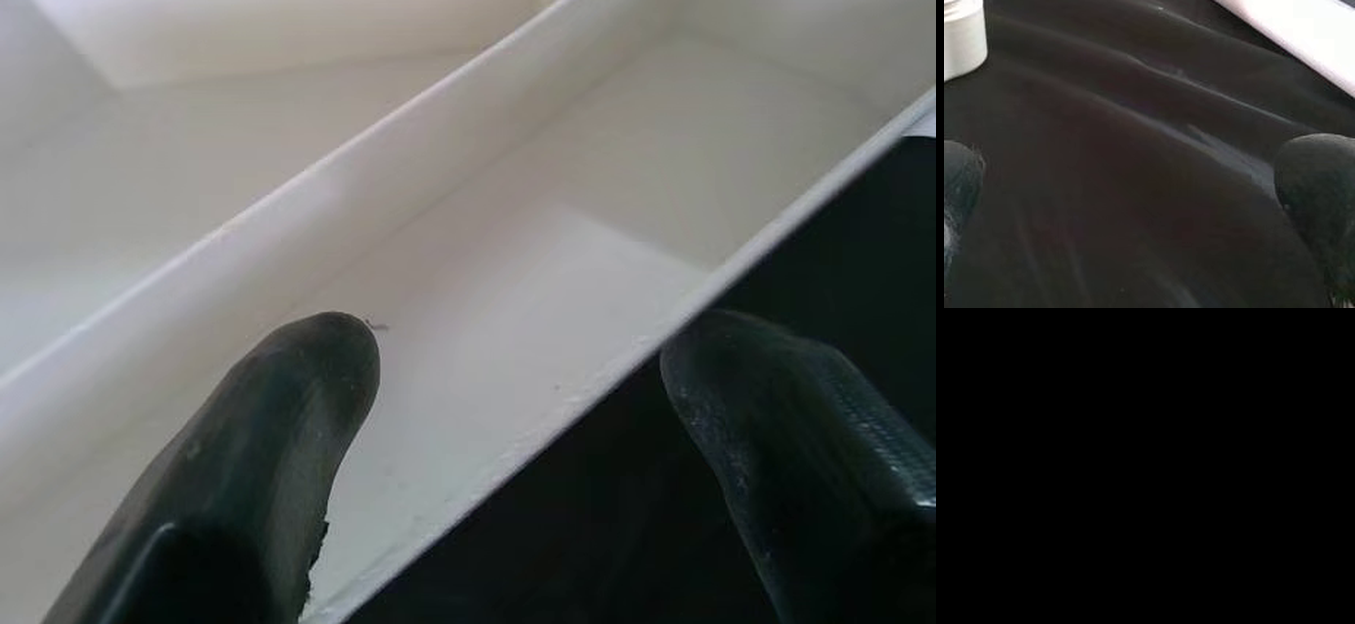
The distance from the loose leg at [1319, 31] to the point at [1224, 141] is 4 inches.
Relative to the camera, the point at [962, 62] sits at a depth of 11 inches.
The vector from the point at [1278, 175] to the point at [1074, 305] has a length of 3 inches.
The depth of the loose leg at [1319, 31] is 11 inches.
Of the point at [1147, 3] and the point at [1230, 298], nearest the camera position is the point at [1230, 298].
